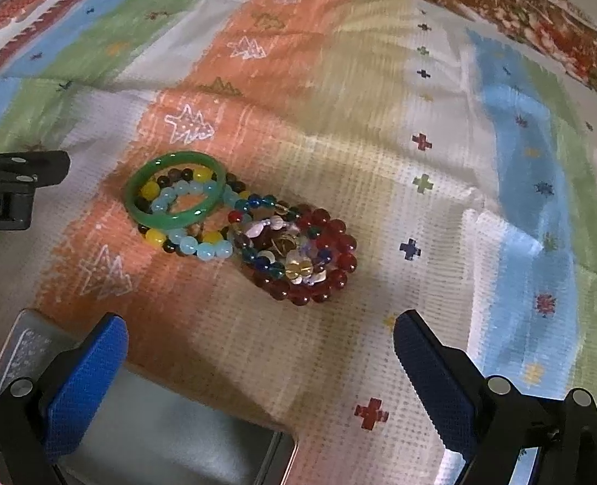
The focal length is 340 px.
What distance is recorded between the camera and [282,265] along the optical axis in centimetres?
19.5

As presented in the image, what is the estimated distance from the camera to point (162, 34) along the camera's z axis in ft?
0.99

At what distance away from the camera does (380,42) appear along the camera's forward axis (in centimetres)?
33.7

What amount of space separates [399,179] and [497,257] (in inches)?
3.99

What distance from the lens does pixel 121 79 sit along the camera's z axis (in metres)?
0.26

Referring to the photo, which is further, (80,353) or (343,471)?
(343,471)

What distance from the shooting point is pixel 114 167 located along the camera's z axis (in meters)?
0.23

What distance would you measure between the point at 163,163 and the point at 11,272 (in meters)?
0.14

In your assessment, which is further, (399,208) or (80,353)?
(399,208)

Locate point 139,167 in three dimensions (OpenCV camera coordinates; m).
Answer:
(-0.120, -0.056, 0.230)

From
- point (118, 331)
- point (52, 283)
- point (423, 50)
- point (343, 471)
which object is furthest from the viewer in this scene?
point (423, 50)

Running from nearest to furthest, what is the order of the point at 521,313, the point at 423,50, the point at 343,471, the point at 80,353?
1. the point at 80,353
2. the point at 343,471
3. the point at 521,313
4. the point at 423,50

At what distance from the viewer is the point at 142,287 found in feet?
0.65

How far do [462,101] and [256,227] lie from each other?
27.0cm

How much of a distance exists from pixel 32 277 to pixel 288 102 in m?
0.25

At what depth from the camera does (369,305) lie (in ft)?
0.69

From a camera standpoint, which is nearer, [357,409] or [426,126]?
[357,409]

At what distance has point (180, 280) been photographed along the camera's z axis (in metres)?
0.20

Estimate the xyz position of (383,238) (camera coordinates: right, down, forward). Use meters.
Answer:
(0.060, -0.002, 0.231)

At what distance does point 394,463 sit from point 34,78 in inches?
18.90

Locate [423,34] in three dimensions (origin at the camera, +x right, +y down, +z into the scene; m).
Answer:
(0.171, -0.268, 0.359)

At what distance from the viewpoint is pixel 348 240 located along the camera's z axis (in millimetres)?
220

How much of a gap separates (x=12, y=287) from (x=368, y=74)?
0.36 meters
